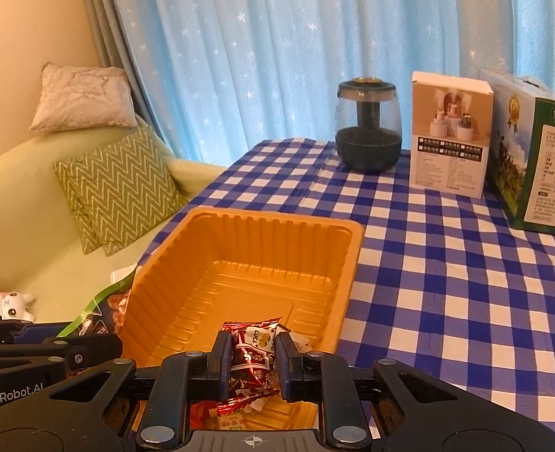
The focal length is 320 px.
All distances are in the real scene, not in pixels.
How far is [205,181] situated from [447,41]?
0.920m

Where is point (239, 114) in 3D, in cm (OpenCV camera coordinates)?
(-13.1, -40.1, 112.0)

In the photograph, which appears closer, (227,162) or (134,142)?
(134,142)

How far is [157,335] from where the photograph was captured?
12.56 inches

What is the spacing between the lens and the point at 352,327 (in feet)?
1.035

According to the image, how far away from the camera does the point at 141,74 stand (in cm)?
121.2

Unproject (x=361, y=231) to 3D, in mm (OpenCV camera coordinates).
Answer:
(89, 4, 339)

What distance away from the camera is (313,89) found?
895 millimetres

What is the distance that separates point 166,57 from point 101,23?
434 mm

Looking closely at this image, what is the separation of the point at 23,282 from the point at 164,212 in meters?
0.639

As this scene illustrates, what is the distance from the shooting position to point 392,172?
1.899 ft

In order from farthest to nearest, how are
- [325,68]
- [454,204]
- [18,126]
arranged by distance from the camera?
[18,126] → [325,68] → [454,204]

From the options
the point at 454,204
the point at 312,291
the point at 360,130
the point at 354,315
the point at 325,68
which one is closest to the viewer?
the point at 354,315

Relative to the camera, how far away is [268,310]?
34.6 cm

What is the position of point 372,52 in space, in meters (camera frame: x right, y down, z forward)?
(0.241, -0.435, 0.710)

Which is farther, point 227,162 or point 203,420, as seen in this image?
point 227,162

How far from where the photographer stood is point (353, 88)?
0.530 meters

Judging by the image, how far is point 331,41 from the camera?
761 mm

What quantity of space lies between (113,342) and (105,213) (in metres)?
1.021

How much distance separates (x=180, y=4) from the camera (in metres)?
0.952

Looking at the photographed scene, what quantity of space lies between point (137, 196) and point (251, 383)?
1.123 metres

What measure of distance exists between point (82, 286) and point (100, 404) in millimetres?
1064

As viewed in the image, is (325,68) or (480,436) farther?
(325,68)
